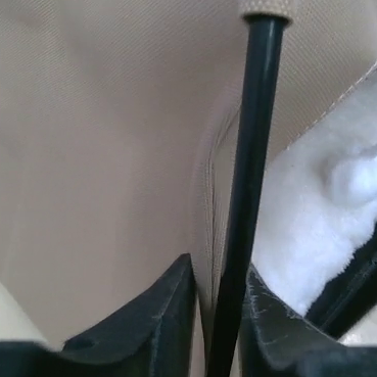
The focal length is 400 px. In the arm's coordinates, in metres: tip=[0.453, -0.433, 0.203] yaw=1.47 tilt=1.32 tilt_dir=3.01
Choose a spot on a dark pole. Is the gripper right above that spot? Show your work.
Dark pole: at (245, 205)
Going straight down, the gripper lands at: (214, 264)
Error right in the image ~ 0.003 m
Error up in the image ~ -0.007 m (measured in the arm's xy plane; from this camera angle, the point appears above the landing spot)
Image right, in the arm's axes = (cos(yaw), sin(yaw)) = (cos(1.47), sin(1.47)) = (0.101, 0.995)
Image up, in the arm's axes = (-sin(yaw), cos(yaw)) = (-0.995, 0.101)
Move = error right * image right + error up * image up = 0.003 * (0.101, 0.995) + (-0.007) * (-0.995, 0.101) = (0.007, 0.002) m
Target = tip + move = (0.453, -0.433) + (0.007, 0.002) = (0.460, -0.431) m
Length of the move = sqrt(0.007**2 + 0.002**2) = 0.007 m
Lined up (within 0.02 m)? 0.007 < 0.02, so yes
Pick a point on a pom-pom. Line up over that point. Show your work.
Pom-pom: at (360, 177)
Going straight down, the gripper lands at: (214, 264)
Error right in the image ~ 0.089 m
Error up in the image ~ 0.073 m
Image right, in the arm's axes = (cos(yaw), sin(yaw)) = (cos(1.47), sin(1.47)) = (0.101, 0.995)
Image up, in the arm's axes = (-sin(yaw), cos(yaw)) = (-0.995, 0.101)
Move = error right * image right + error up * image up = 0.089 * (0.101, 0.995) + 0.073 * (-0.995, 0.101) = (-0.064, 0.096) m
Target = tip + move = (0.453, -0.433) + (-0.064, 0.096) = (0.389, -0.337) m
Length of the move = sqrt((-0.064)**2 + 0.096**2) = 0.115 m
Lined up before moving (within 0.02 m)? 0.115 >= 0.02, so no
